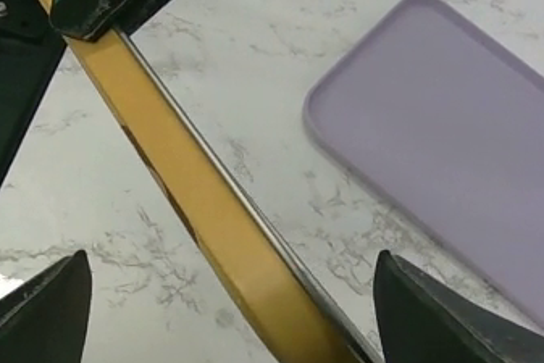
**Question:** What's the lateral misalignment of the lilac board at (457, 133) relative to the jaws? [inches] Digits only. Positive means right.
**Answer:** 7.5

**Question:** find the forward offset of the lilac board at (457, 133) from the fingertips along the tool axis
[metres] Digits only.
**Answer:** 0.305

